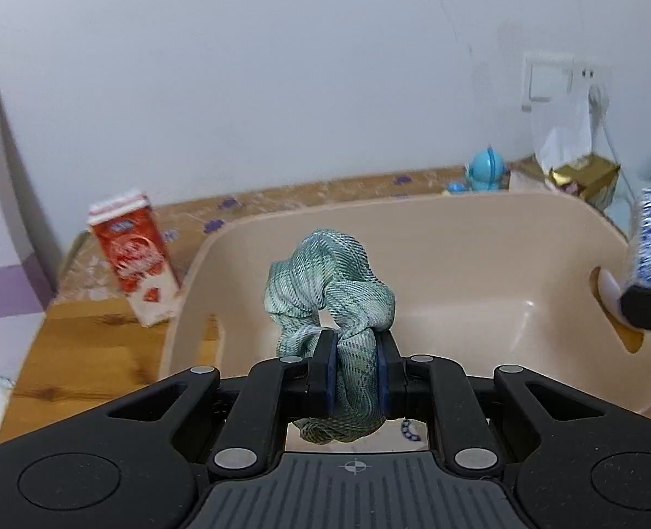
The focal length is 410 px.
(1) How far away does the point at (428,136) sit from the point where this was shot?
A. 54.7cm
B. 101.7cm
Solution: A
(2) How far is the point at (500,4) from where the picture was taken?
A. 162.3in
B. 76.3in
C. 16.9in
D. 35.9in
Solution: C
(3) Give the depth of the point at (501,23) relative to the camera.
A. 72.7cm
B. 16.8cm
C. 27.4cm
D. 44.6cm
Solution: D
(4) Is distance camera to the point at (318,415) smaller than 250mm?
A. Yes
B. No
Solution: A
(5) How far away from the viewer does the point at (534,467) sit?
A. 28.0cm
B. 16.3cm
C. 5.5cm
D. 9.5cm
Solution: C
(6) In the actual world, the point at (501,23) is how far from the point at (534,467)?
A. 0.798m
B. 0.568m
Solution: B
